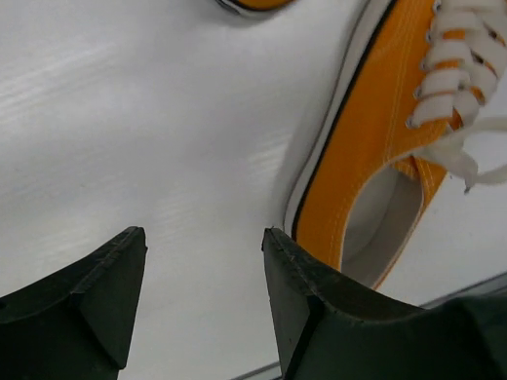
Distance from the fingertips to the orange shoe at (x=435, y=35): 17.4 centimeters.
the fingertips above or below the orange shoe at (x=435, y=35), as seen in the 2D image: Below.
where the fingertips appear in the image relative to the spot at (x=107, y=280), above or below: Above.
